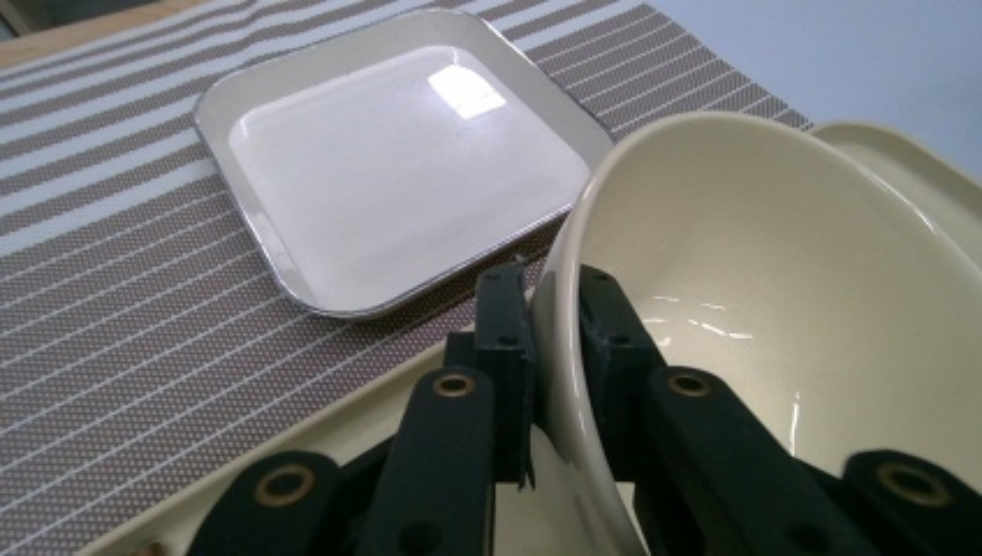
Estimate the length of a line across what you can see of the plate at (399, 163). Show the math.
Actual span ≈ 15.3 cm
Edges: (249, 225), (541, 69)
Span in the image = √((541 - 249)² + (225 - 69)²) = 331 px
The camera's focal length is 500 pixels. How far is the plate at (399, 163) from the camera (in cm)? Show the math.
Depth = focal length · actual span / span in the image = 500 · 15.3 / 331 = 23.1 cm
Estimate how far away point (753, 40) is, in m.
0.299
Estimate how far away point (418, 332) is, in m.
0.185
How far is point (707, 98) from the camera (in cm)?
26.7
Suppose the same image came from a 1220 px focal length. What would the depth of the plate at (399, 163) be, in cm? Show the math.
Depth = focal length · actual span / span in the image = 1220 · 15.3 / 331 = 56.4 cm
